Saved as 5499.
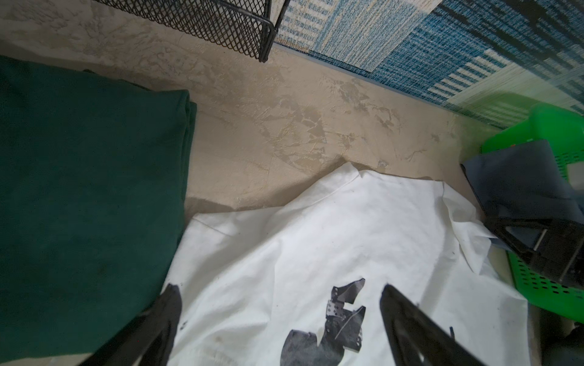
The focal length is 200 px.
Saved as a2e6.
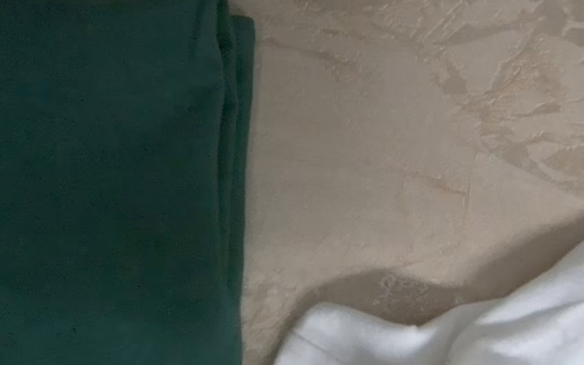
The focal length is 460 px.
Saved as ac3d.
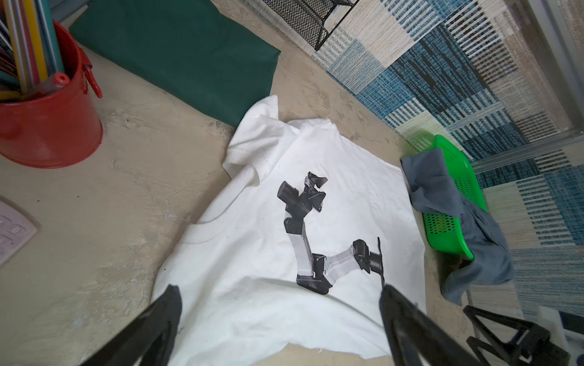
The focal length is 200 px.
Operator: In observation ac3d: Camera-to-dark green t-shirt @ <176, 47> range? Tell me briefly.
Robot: 33.6 centimetres.
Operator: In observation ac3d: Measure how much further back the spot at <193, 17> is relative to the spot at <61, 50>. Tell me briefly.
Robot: It's 19.0 centimetres farther away.
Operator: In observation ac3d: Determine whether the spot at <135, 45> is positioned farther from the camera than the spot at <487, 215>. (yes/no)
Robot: No.
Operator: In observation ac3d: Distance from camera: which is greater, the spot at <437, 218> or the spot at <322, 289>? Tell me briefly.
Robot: It's the spot at <437, 218>.
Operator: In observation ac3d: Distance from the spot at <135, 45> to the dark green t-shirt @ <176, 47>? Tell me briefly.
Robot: It comes to 6.1 centimetres.
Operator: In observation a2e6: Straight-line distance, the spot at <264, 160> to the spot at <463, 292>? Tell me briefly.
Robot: It's about 10.1 centimetres.
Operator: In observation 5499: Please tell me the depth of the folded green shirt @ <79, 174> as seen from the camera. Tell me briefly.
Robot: About 17.7 centimetres from the camera.
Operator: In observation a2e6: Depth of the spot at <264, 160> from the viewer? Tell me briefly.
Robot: 20.3 centimetres or so.
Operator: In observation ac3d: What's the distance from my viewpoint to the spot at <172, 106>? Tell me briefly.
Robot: About 32.7 centimetres.
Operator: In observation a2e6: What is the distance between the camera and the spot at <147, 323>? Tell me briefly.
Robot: The camera is 16.5 centimetres from the spot at <147, 323>.
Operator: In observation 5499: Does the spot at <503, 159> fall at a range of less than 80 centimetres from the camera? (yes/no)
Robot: Yes.
